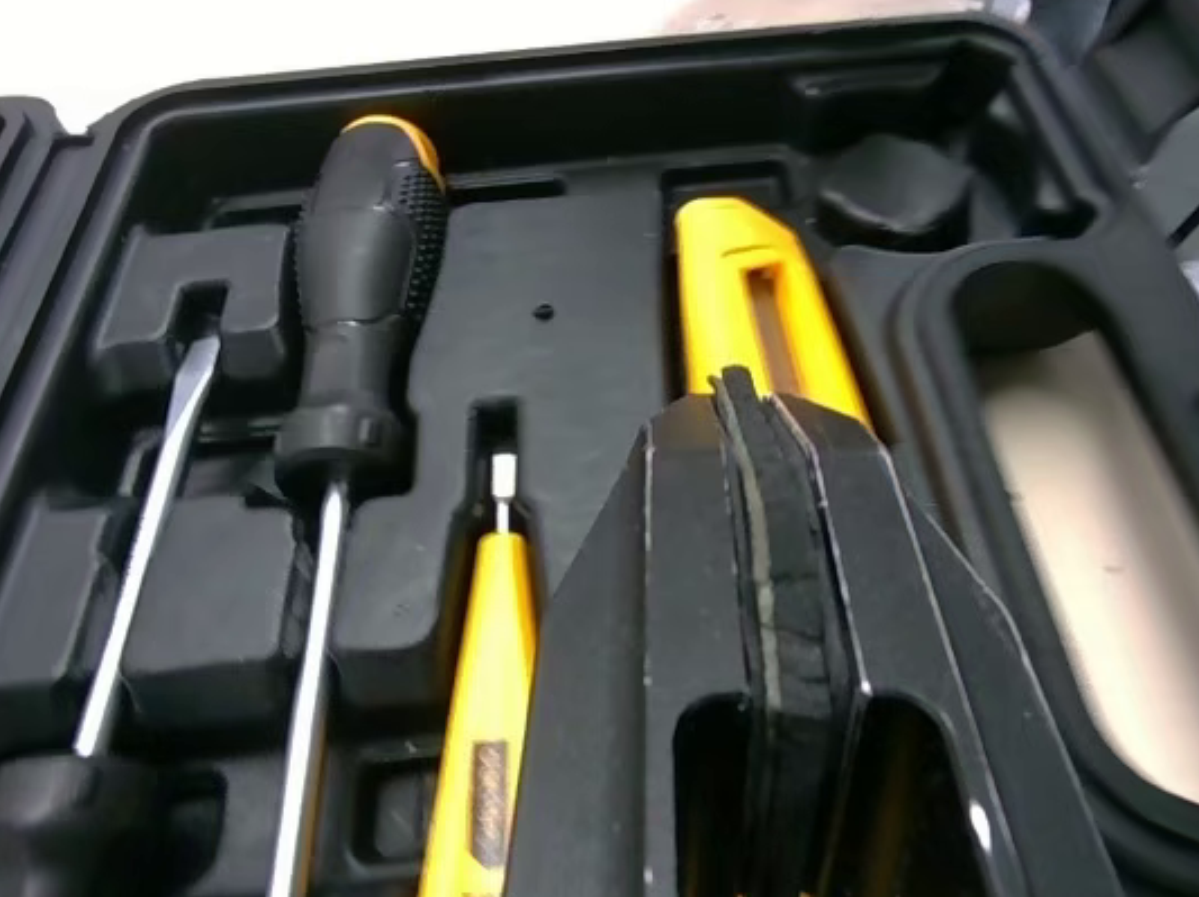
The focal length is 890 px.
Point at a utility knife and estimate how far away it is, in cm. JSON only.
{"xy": [752, 313], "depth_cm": 14.2}
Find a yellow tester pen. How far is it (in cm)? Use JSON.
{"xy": [478, 756], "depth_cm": 10.6}
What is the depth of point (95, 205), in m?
0.166
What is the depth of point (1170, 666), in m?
0.136
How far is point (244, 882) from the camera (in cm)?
10.9
